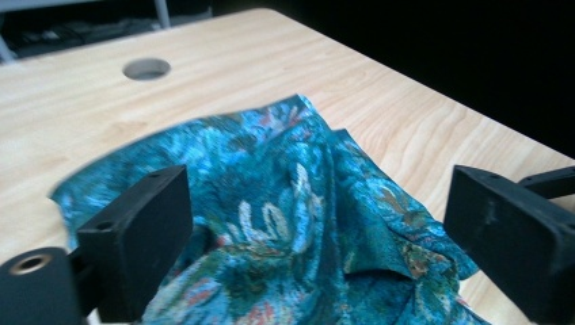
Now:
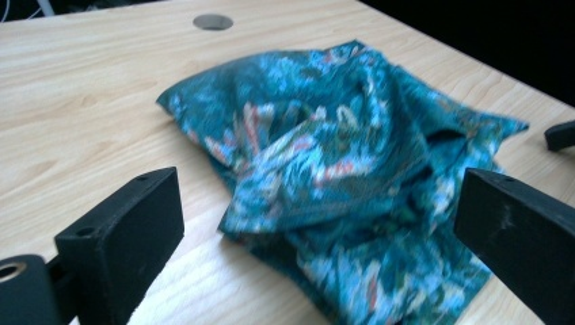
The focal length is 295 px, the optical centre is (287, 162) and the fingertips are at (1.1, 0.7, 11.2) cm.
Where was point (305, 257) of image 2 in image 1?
out of view
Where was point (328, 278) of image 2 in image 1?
out of view
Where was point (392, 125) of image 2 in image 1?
[323, 248]
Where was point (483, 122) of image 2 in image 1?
[434, 256]
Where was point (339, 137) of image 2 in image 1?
[250, 276]
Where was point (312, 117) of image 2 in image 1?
[220, 237]
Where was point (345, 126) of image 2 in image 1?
[257, 259]
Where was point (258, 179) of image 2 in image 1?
out of view
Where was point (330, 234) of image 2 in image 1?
out of view
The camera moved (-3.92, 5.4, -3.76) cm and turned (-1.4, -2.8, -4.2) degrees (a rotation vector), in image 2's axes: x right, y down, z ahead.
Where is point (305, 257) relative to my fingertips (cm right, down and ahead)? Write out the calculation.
Match in image 1: out of view, so can't triangulate
Estimated depth ≈ 13.7 cm
Right of the camera = (x - centre x) * depth / focal length = (305 - 287) * 13.7 / 295 = 0.8 cm
Down from the camera = (y - centre y) * depth / focal length = (257 - 162) * 13.7 / 295 = 4.4 cm
Offset = (right, down, depth) - fingertips = (0.8, 4.4, 13.7) - (1.1, 0.7, 11.2) = (-0.3, 3.7, 2.5) cm
Between the fingers? no
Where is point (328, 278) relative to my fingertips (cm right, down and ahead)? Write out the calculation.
Match in image 1: out of view, so can't triangulate
Estimated depth ≈ 13.3 cm
Right of the camera = (x - centre x) * depth / focal length = (328 - 287) * 13.3 / 295 = 1.8 cm
Down from the camera = (y - centre y) * depth / focal length = (278 - 162) * 13.3 / 295 = 5.2 cm
Offset = (right, down, depth) - fingertips = (1.8, 5.2, 13.3) - (1.1, 0.7, 11.2) = (0.7, 4.5, 2.1) cm
Between the fingers? no
